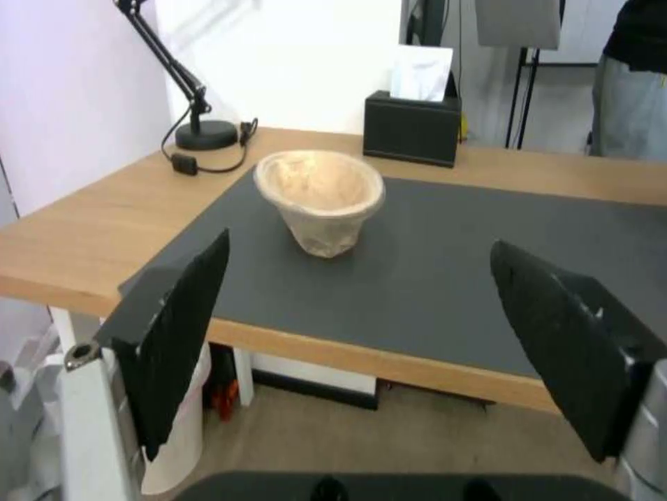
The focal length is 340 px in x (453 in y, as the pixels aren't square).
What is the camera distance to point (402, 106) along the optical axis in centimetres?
69.9

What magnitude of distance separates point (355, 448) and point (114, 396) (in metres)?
1.20

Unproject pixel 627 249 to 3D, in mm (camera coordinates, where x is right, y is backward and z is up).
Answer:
(404, -460, 1)

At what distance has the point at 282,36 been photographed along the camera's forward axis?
2.876 ft

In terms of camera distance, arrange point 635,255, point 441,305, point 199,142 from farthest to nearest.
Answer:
point 199,142 > point 635,255 > point 441,305

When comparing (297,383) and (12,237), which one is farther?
(297,383)

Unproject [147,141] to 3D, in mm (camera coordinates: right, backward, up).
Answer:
(-554, -1006, 243)

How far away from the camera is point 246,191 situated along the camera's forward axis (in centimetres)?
58.8

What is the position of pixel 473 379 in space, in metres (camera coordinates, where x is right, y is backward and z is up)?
(0.128, -0.306, -0.088)

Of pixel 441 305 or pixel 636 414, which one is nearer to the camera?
pixel 636 414

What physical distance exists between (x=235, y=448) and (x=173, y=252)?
35.60 inches

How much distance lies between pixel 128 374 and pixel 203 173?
2.045ft

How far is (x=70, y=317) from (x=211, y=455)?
859mm

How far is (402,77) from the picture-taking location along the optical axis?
2.471 feet

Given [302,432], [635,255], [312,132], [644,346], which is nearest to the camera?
[644,346]

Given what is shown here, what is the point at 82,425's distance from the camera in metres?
0.07

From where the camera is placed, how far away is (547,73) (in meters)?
2.52

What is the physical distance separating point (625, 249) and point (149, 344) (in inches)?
22.98

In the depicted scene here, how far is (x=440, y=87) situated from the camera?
0.73 metres

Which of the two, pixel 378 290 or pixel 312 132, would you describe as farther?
pixel 312 132

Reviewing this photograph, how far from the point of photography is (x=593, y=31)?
219.5 centimetres

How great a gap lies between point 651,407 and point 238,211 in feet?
1.69

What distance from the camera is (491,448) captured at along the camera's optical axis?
117.5 cm
